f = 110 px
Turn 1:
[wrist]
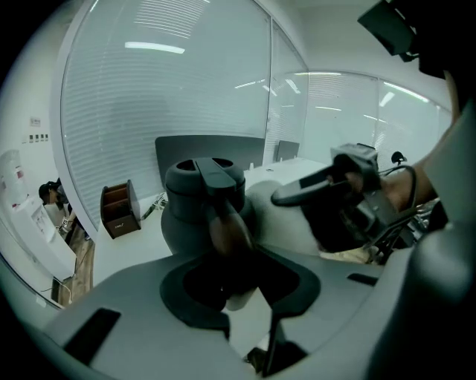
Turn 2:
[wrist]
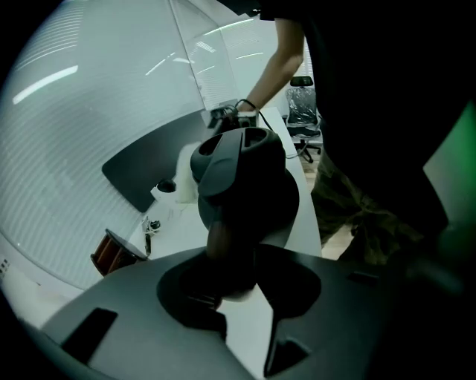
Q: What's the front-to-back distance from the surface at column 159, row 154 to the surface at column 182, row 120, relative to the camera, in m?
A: 0.114 meters.
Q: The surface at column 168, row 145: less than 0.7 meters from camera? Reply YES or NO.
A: YES
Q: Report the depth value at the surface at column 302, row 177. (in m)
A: Estimated at 0.343 meters.
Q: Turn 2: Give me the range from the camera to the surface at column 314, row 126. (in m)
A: Estimated at 1.377 meters.
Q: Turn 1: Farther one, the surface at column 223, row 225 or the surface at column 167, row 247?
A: I'd go with the surface at column 167, row 247.
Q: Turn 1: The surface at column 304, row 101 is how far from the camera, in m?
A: Its depth is about 1.300 meters.
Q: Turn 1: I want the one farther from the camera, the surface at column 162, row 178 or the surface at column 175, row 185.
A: The surface at column 162, row 178.
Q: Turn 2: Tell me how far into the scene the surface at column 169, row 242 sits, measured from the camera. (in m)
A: I'd estimate 0.279 meters.
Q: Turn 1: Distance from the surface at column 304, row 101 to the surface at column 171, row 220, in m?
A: Around 2.111 meters, point to point.
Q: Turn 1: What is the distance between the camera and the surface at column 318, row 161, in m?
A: 1.582 meters or so.
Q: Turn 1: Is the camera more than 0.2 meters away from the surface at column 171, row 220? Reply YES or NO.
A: NO
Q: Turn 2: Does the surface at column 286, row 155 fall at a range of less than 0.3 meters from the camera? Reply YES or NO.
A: NO
